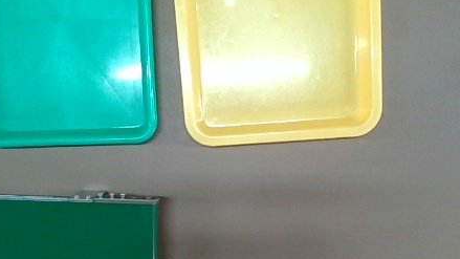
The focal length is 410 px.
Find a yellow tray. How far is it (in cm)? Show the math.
Position in the image: (280, 7)
Opposite edges: (178, 36), (380, 34)
Span in the image = √((380 - 178)² + (36 - 34)²) = 202 px
Physical span ≈ 26.4 cm
Distance from the camera = focal length · physical span / span in the image = 410 · 26.4 / 202 = 53.6 cm
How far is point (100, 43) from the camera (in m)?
0.553
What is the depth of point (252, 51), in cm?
55.5
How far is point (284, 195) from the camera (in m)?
0.583
